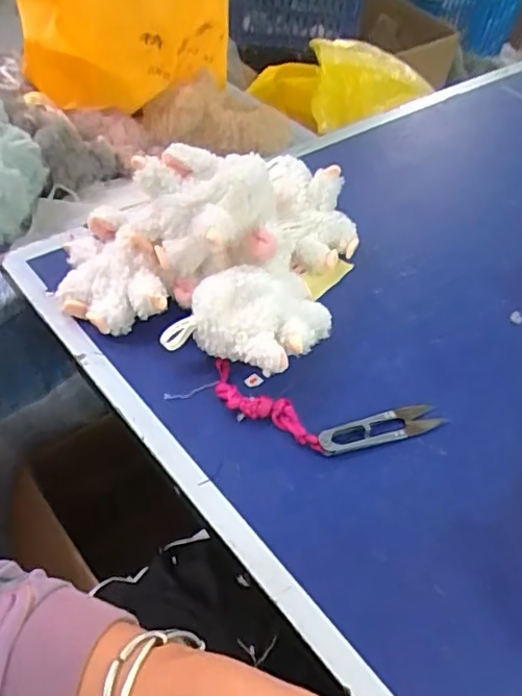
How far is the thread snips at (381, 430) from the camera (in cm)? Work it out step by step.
Endpoints: (322, 451), (444, 420)
Real size ≈ 9.6 cm
Apparent size = √((444 - 322)² + (451 - 420)²) = 126 px
Focal length ≈ 600 px
Distance from the camera = focal length · real size / apparent size = 600 · 9.6 / 126 = 45.7 cm
